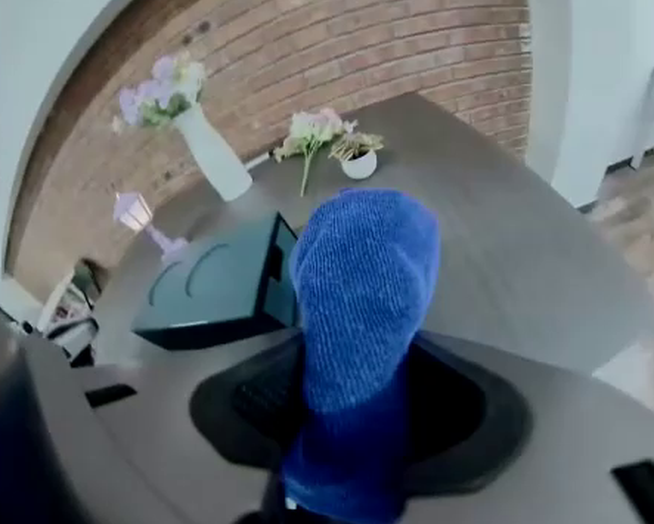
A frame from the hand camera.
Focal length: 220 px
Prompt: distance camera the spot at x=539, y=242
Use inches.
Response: 6.8 in

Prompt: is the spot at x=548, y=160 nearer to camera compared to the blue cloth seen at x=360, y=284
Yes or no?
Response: No

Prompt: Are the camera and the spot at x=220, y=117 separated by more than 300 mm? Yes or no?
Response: Yes

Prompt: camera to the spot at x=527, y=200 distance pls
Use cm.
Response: 20.3 cm

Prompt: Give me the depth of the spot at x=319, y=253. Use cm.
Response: 9.6 cm

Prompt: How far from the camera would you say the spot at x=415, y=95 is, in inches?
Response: 21.1 in

